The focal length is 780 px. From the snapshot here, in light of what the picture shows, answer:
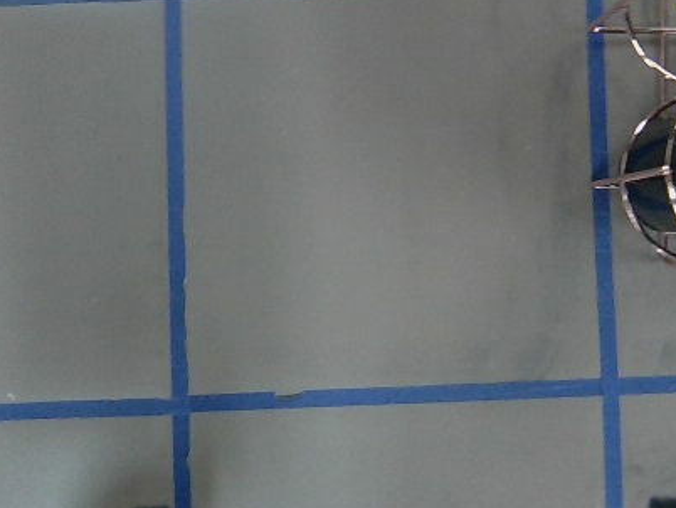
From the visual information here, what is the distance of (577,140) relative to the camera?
0.439 metres

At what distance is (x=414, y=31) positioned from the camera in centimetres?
44.1

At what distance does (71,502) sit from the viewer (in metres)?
0.452

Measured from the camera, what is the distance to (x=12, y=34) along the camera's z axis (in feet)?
1.474

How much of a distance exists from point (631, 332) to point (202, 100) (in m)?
0.278

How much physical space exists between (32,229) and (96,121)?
0.072m

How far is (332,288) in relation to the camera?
0.445 m

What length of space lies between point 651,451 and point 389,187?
21.1cm

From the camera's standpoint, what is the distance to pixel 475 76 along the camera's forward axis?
44.0cm

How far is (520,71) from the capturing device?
43.9 centimetres

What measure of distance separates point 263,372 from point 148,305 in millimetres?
76

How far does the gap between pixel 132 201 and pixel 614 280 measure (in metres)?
0.279

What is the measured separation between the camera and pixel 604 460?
0.441 meters

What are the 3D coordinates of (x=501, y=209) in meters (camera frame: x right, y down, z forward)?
(0.093, -0.025, 0.441)

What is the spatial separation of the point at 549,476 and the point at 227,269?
217 millimetres

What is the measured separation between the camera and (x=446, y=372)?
443 millimetres

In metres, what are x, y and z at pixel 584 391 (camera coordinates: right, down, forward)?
(0.140, 0.078, 0.441)

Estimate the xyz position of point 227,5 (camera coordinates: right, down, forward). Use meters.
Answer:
(-0.063, -0.143, 0.444)
